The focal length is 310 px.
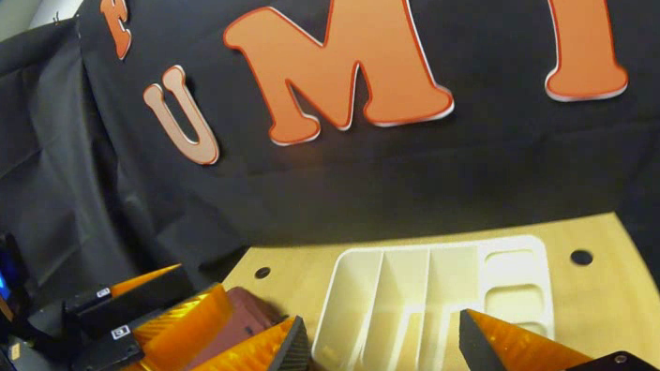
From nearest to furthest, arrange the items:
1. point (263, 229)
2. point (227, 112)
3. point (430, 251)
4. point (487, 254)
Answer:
point (487, 254) → point (430, 251) → point (227, 112) → point (263, 229)

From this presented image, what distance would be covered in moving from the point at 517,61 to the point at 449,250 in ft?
1.110

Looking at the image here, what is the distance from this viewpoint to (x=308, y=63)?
445mm

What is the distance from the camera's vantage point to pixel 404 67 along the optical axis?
1.309 ft

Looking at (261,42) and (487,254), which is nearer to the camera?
(487,254)

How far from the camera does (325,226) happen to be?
738 mm

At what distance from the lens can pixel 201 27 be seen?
479mm

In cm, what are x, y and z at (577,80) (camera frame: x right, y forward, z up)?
(35.4, 30.4, 18.3)

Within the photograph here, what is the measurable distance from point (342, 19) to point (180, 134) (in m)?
0.535

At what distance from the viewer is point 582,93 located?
0.314m

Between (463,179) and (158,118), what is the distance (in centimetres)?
76.2

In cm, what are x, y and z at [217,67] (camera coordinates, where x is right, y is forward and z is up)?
(-22.5, 51.8, 25.7)

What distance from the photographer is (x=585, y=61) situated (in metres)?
0.279

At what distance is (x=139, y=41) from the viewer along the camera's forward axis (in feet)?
1.824

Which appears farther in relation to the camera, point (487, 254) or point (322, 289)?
point (322, 289)

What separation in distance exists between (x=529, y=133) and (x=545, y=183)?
13.5 centimetres

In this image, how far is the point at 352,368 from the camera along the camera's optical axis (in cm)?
43.9

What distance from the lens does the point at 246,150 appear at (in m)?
0.638

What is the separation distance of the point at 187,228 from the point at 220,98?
0.574 m

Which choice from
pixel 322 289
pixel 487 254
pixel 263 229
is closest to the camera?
pixel 487 254

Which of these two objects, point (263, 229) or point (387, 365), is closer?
point (387, 365)

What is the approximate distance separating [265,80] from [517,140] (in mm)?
439

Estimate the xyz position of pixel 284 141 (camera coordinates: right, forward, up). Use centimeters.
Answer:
(-8.9, 57.5, 9.5)
